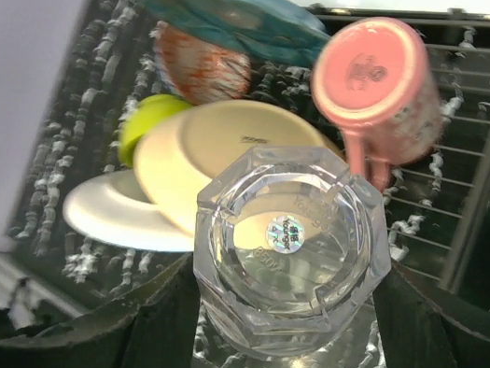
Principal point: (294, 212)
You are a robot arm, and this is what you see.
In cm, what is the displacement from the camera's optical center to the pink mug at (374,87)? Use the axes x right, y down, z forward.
5.8, -9.0, 26.3
